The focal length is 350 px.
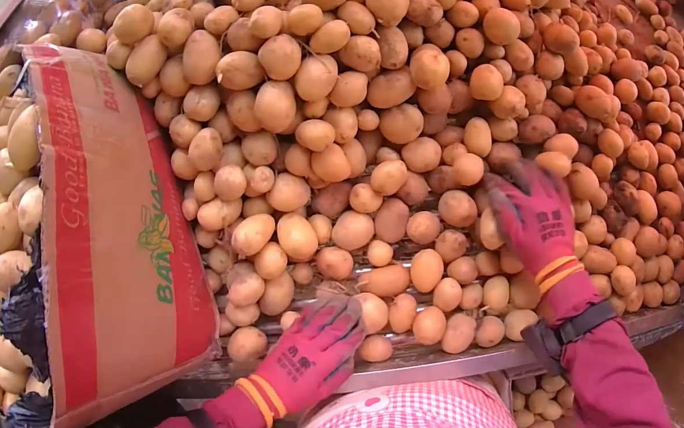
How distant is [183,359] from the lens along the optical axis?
33.9cm

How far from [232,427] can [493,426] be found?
280mm

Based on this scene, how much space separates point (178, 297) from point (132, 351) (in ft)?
0.267

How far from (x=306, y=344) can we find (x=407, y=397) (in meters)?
0.129

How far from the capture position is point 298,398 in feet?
1.171

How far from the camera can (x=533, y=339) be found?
337 millimetres

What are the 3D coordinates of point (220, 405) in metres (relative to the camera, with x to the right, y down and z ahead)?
(-0.133, 0.192, 0.313)

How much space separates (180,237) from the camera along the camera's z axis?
0.382 m

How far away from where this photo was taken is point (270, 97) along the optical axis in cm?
35.2

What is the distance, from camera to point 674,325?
1.205ft

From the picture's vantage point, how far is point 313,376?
36.1 cm

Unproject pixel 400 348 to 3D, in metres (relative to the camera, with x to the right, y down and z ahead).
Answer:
(0.080, 0.186, 0.458)

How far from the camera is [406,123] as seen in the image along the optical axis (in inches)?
16.07

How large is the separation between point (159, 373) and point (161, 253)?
12.3cm

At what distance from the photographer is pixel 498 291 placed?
0.420m

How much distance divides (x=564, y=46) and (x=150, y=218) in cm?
53.8

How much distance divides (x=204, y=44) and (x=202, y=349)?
347 mm

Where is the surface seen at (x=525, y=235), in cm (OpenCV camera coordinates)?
(20.1, 2.0, 35.1)
